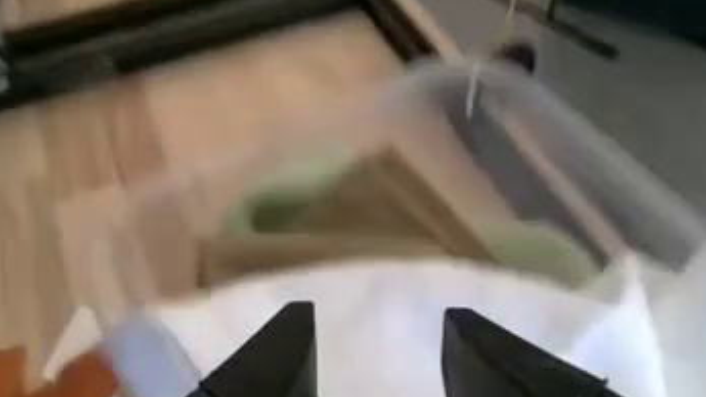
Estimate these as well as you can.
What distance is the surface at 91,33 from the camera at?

520 millimeters.

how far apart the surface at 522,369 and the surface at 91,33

519 millimeters.

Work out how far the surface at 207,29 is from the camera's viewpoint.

519 millimeters.

